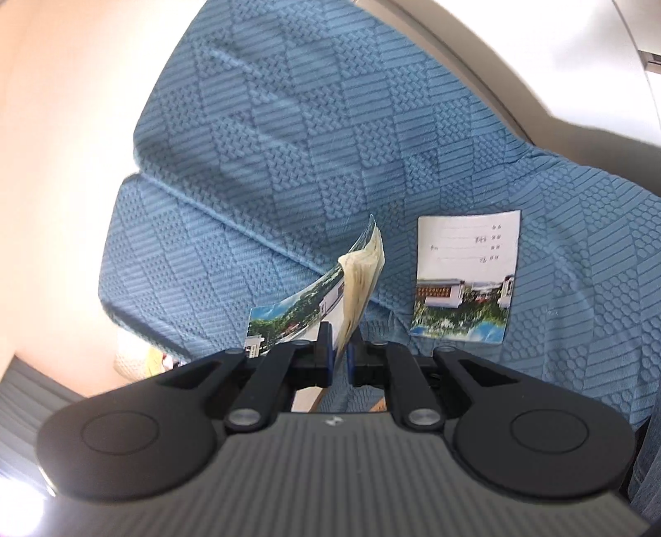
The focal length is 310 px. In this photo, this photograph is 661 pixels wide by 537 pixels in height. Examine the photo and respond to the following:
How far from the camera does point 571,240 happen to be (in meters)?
0.267

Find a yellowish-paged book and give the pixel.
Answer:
(362, 276)

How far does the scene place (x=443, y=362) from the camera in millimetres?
81

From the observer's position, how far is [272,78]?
337 millimetres

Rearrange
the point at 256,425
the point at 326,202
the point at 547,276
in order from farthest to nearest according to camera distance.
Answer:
the point at 326,202 → the point at 547,276 → the point at 256,425

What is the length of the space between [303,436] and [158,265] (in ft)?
1.652

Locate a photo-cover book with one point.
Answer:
(289,318)

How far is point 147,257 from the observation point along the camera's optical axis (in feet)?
1.483

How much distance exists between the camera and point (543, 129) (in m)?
0.451

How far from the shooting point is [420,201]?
44.0 centimetres

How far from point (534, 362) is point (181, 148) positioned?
506 millimetres

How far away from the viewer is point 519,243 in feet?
1.115

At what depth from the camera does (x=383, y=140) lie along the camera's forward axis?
38.4 centimetres

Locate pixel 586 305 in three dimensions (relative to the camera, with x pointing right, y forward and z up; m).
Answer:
(0.252, 0.230, -0.046)

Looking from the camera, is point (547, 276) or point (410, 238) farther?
point (410, 238)

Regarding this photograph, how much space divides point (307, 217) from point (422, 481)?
0.391 meters

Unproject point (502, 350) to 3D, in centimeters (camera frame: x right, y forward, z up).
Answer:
(19.1, 30.5, -10.4)

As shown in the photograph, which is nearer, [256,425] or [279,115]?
[256,425]

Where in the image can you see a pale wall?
(54,165)

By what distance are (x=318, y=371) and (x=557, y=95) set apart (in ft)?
1.632
